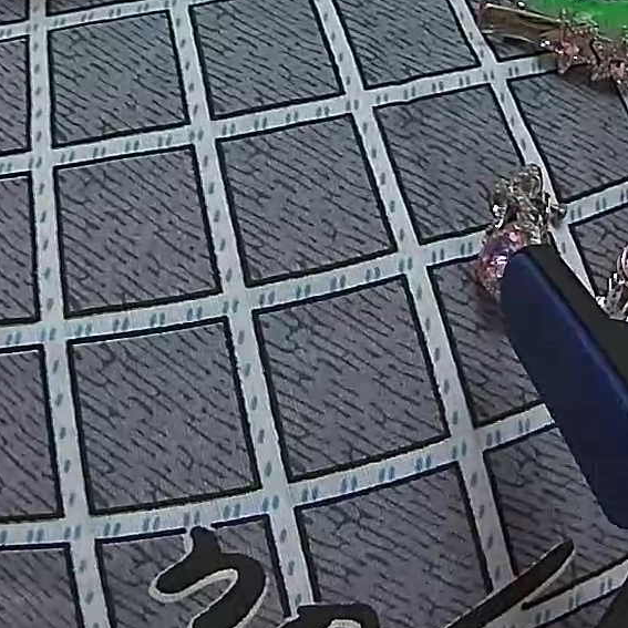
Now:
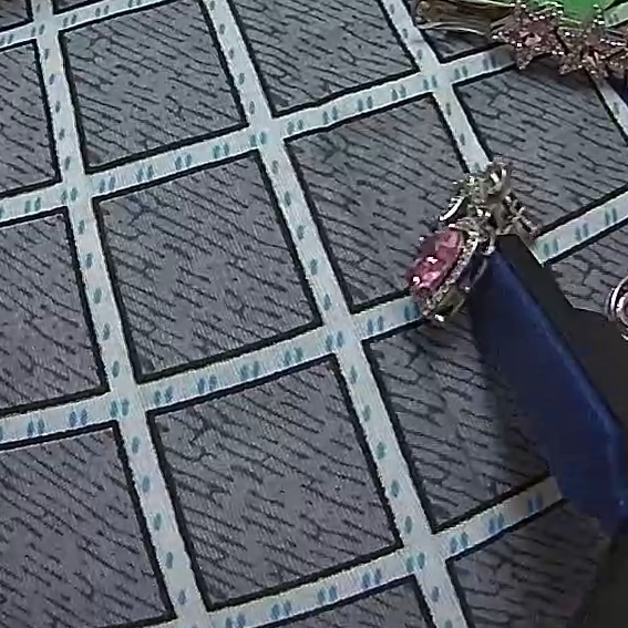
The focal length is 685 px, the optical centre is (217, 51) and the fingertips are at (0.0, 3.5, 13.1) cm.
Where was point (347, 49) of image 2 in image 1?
[424, 43]
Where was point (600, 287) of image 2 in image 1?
[613, 248]
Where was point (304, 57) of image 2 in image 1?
[390, 45]
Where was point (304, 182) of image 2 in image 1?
[387, 141]
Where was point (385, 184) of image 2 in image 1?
[450, 149]
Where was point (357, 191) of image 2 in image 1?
[428, 152]
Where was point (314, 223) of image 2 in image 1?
[393, 173]
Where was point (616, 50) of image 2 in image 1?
out of view
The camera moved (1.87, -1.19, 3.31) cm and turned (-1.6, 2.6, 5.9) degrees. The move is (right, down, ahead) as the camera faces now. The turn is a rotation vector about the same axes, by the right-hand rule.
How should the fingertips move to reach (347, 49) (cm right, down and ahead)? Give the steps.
Match in image 1: (424, 43)
Lens distortion: small
Corrected for the turn = (424, 43) rotated by (1.6, -2.6, -5.9) degrees = (388, 5)
Shift in y = 5 - 49 = -44 px
Pixels from centre = 5 - 51 = -46 px
Depth = (focal length * move down - pixels from centre * move ahead) / shift = (685 * (-1.19) - (-46) * 3.31) / (-44) = (-815.15 - (-152.26)) / (-44) = -662.89 / (-44) = 15.1 cm
Right of the camera = (x - centre x) * depth / focal length = (347 - 217) * 15.1 / 685 = 2.9 cm
Down from the camera = (y - centre y) * depth / focal length = (49 - 51) * 15.1 / 685 = 0.0 cm
From the fingertips = (right, down, depth) - fingertips = (2.9, 0.0, 15.1) - (0.0, 3.5, 13.1) = (2.9, -3.5, 2.0) cm
Between the fingers? no
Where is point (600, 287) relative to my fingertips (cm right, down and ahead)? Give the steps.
Match in image 1: (613, 248)
Lens distortion: too large to triangulate
Estimated depth ≈ 11.3 cm
Right of the camera ≈ 7.5 cm
Down from the camera ≈ 4.6 cm
From the fingertips = (right, down, depth) - fingertips = (7.5, 4.6, 11.3) - (0.0, 3.5, 13.1) = (7.5, 1.1, -1.8) cm
Between the fingers? no
